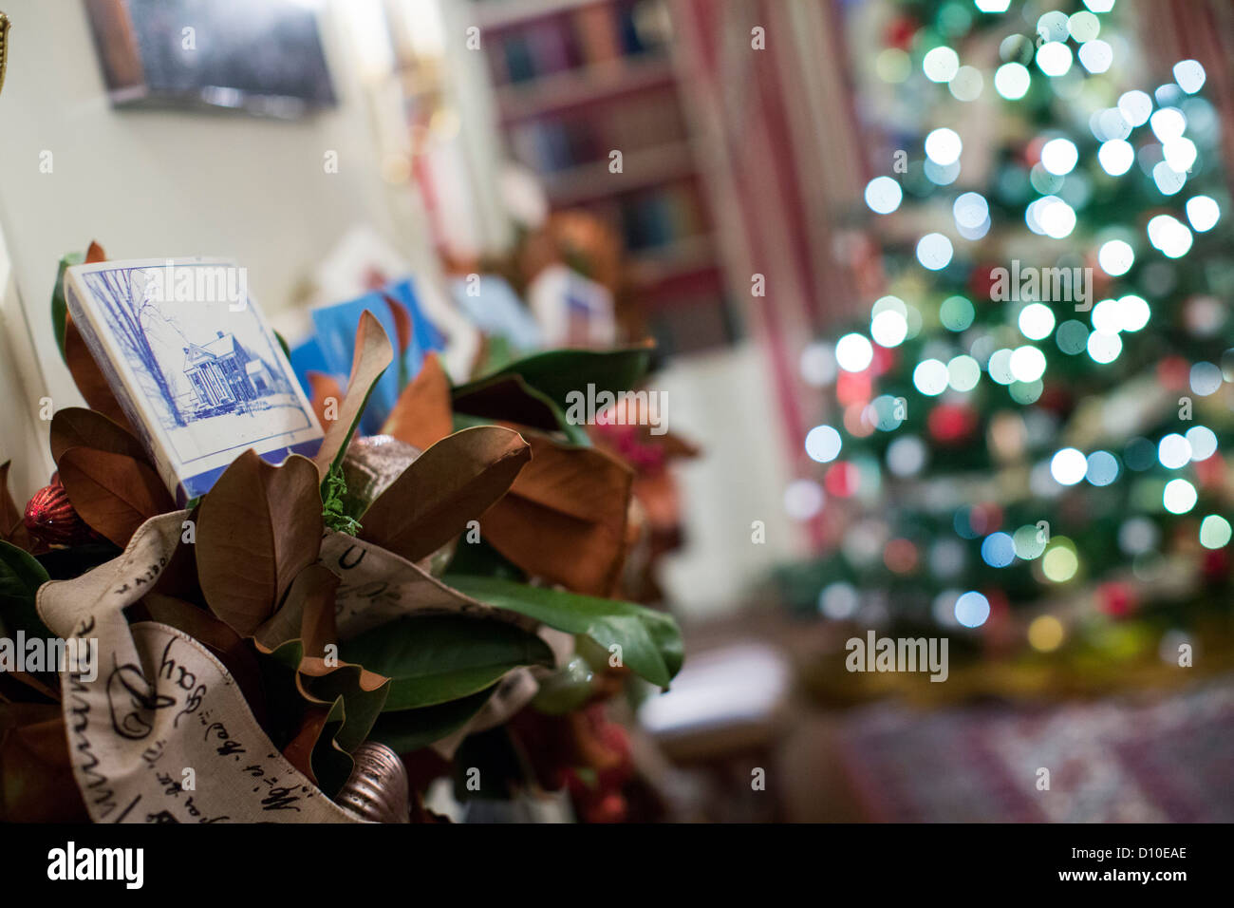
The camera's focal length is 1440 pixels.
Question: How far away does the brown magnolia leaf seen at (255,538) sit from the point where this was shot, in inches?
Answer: ~30 inches.

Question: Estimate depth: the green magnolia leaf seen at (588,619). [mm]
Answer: ~863 millimetres.

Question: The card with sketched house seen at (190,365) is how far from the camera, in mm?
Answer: ~828 millimetres.

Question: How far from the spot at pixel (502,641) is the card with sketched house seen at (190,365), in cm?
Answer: ~24 centimetres.

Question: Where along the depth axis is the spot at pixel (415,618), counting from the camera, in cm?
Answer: ~86 centimetres.

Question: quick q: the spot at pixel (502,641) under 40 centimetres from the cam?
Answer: No.

